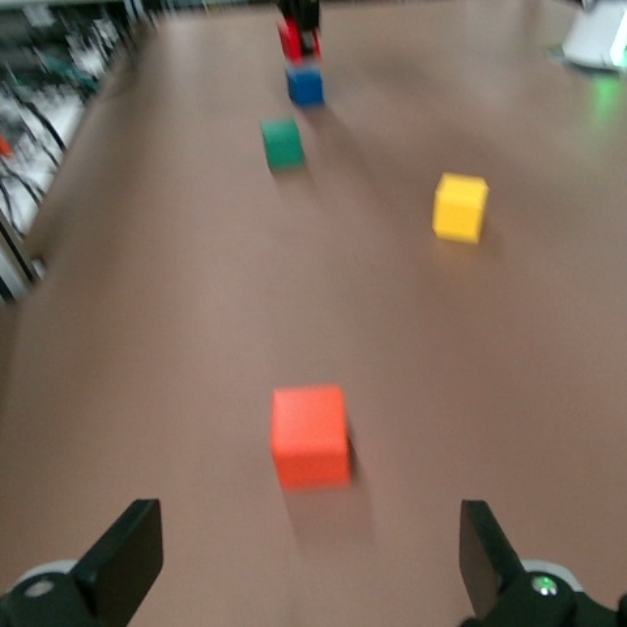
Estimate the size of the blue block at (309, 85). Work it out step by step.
Actual size: about 6.1 cm
Opposite edges: (287, 87), (321, 84)
Size in pixels = sqrt((321 - 287)^2 + (87 - 84)^2) = 34 px
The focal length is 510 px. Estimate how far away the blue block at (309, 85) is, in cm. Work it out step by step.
Distance from the camera = focal length * actual size / size in pixels = 510 * 6.1 / 34 = 91.5 cm
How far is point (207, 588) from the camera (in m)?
0.316
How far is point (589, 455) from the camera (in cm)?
37.5
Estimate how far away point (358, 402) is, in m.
0.419
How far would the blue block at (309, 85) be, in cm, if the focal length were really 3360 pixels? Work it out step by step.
Distance from the camera = focal length * actual size / size in pixels = 3360 * 6.1 / 34 = 602.8 cm
